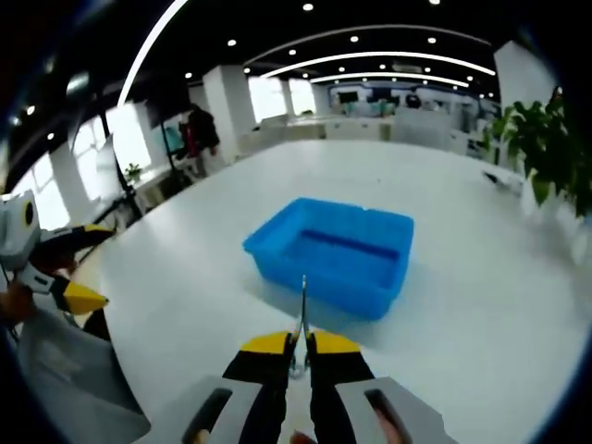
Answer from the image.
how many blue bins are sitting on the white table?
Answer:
there's one blue bin on the table.
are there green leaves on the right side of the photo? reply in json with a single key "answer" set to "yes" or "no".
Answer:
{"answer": "yes"}
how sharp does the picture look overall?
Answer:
a bit soft and blurry
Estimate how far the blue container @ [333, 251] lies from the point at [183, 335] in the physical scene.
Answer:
Approximately 221 millimeters
